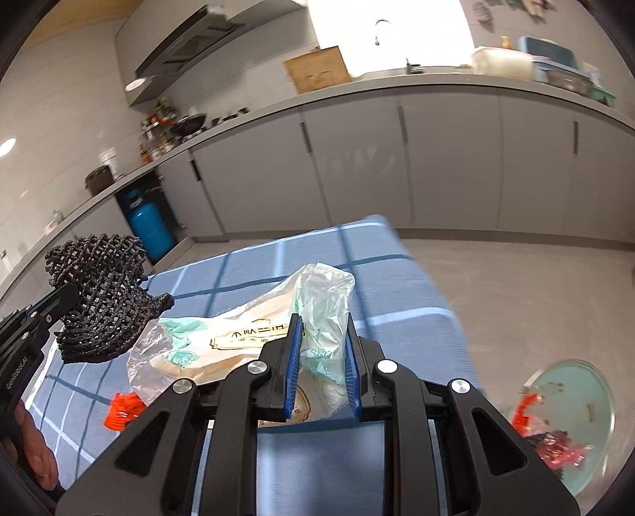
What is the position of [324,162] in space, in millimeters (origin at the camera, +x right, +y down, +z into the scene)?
(28, -457, 1071)

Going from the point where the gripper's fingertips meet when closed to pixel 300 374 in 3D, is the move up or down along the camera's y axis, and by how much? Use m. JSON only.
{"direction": "down", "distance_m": 0.018}

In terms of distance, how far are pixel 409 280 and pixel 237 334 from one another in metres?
0.226

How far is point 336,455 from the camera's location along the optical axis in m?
0.148

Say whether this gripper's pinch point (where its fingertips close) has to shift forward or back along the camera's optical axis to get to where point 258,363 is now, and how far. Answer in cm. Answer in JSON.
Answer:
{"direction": "back", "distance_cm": 4.8}

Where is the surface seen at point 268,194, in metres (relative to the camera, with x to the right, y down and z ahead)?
(-0.277, -0.367, 1.308)

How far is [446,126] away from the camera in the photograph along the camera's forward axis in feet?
2.507

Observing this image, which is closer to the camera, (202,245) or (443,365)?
(443,365)

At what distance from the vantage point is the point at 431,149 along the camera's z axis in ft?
2.795

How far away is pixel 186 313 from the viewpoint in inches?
13.12

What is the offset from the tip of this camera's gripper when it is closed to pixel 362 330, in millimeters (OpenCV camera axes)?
(45, 36, 117)

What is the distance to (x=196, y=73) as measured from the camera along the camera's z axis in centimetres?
144.1

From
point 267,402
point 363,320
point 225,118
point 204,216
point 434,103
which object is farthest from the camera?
point 204,216

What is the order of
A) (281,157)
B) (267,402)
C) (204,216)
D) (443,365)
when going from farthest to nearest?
(204,216) > (281,157) > (443,365) > (267,402)

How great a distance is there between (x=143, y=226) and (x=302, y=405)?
6.451ft

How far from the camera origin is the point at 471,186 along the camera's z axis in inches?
34.29

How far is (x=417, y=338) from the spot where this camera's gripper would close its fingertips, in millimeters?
138

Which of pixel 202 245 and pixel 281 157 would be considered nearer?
pixel 281 157

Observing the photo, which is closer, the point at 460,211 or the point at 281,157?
the point at 460,211

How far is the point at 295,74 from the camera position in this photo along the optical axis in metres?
1.142

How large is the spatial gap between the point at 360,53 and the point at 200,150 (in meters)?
1.162

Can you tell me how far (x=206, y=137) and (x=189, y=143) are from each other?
167 mm

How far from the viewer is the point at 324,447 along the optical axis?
15.7cm

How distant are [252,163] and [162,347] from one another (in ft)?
4.122

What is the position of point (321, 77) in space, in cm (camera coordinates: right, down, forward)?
(1.9, -106.6, 113.1)

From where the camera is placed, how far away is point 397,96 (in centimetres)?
76.6

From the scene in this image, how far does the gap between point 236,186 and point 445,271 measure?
47.14 inches
